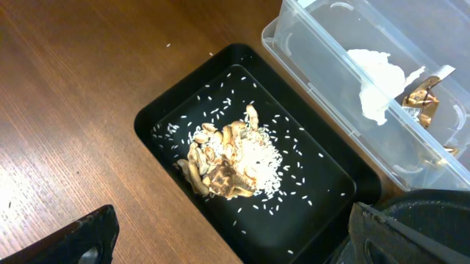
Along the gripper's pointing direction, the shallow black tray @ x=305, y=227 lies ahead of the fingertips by 15 centimetres.
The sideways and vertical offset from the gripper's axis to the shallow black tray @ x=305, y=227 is 9 centimetres to the right and 17 centimetres down.
